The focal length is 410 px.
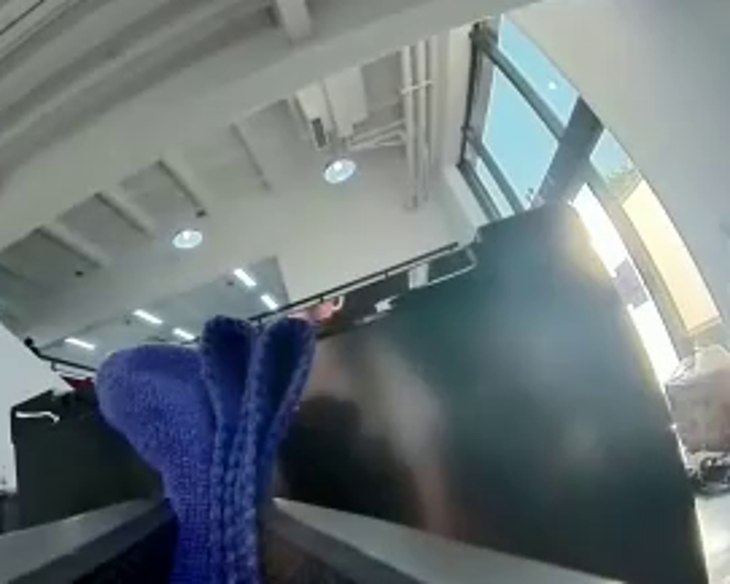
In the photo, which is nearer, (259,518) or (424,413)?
(259,518)

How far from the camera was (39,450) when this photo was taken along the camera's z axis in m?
0.209

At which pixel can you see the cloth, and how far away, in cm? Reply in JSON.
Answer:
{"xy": [208, 574], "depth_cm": 7.4}

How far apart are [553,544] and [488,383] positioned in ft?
0.271

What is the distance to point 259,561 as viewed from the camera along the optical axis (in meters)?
0.079

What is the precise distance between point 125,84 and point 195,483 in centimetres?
210.3

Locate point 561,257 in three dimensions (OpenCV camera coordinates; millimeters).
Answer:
(104, -18, 222)

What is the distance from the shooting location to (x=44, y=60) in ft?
4.086

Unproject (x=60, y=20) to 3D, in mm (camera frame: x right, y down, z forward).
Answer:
(-1132, -1156, 1156)

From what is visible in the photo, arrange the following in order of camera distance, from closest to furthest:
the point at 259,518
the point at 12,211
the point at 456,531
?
the point at 259,518 < the point at 456,531 < the point at 12,211

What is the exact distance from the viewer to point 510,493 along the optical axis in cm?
18.7

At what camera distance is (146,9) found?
1328mm

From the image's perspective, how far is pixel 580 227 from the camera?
0.748 ft

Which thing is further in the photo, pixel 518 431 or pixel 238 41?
pixel 238 41

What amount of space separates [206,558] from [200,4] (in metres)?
1.971

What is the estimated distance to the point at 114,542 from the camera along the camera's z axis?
0.210 ft

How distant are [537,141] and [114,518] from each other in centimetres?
510.3

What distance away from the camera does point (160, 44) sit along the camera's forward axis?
4.880 ft
